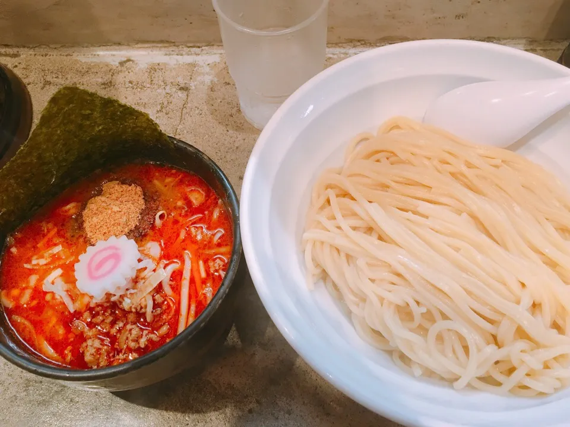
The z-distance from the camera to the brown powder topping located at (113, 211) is 35.4 centimeters.
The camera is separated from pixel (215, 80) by 45.4 centimeters.
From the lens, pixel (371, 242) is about 31.4 centimeters away.
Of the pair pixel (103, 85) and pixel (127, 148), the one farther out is pixel (103, 85).
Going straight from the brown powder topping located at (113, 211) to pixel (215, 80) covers 14.5 centimeters.
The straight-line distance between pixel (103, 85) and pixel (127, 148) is 11.5 centimeters.
